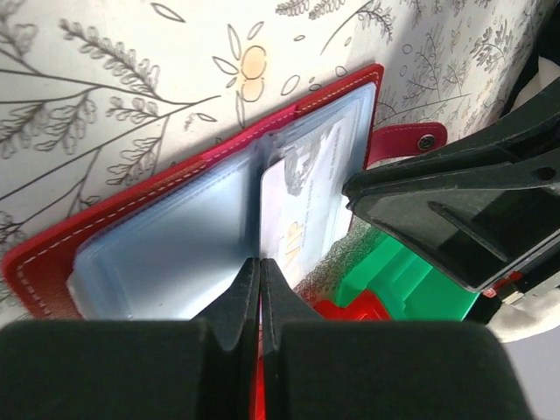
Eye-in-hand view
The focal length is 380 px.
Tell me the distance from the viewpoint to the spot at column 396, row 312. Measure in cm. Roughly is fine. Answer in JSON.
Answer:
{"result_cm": 25}
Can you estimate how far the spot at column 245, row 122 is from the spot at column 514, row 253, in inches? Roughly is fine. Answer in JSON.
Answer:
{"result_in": 5}
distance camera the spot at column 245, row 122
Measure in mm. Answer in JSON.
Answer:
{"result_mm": 124}
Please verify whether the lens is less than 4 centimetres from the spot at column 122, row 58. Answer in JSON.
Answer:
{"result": false}
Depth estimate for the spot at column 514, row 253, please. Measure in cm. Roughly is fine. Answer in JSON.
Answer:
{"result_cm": 18}
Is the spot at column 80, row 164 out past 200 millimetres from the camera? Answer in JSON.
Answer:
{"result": false}
